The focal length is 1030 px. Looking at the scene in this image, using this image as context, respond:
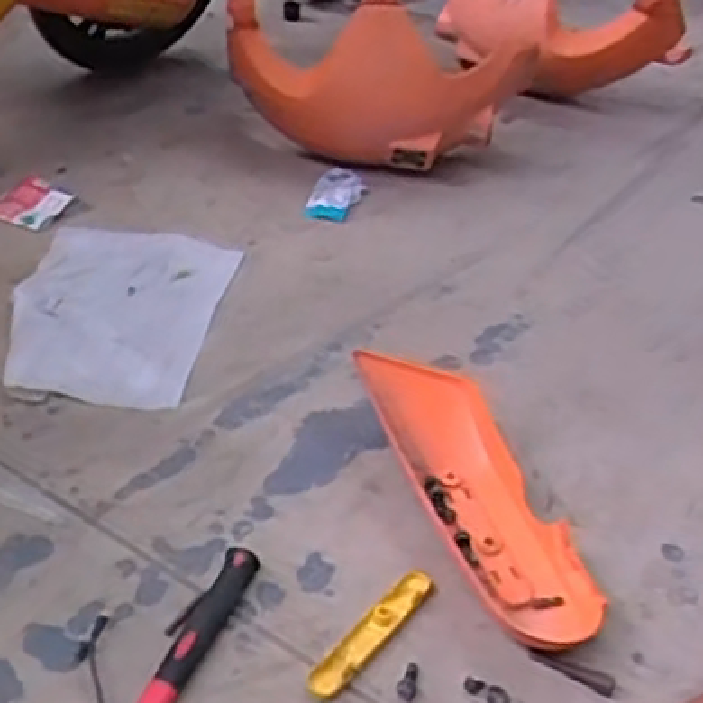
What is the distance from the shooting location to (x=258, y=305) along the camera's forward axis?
116.3 centimetres

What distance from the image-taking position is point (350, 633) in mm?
801

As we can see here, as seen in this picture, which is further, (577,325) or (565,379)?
(577,325)

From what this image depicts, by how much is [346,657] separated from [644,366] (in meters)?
0.521

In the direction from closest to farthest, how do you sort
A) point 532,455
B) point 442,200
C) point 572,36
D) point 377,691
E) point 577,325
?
1. point 377,691
2. point 532,455
3. point 577,325
4. point 442,200
5. point 572,36

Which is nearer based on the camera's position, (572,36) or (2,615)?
(2,615)

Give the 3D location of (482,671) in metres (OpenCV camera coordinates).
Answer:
(0.097, 0.239, 0.786)

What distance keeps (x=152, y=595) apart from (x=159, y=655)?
0.061 m

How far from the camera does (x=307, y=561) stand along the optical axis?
33.98 inches

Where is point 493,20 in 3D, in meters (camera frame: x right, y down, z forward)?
(0.277, -0.648, 2.010)

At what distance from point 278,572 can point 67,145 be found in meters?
1.025

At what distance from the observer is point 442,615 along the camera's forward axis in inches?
32.60

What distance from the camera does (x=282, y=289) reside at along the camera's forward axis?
120.7cm

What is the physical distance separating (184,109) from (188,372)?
2.492 feet

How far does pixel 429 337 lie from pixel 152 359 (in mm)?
313

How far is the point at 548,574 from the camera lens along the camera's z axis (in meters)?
0.862

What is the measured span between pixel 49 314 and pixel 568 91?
1.099 meters

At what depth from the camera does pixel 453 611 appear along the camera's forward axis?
2.726 feet

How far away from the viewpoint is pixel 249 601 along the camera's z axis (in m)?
0.823

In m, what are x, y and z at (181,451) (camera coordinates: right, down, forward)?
(-0.160, 0.094, 0.959)

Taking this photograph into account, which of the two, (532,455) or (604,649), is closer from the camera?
(604,649)

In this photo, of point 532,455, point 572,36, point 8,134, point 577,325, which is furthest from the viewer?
point 572,36

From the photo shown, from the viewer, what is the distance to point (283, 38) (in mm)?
2078
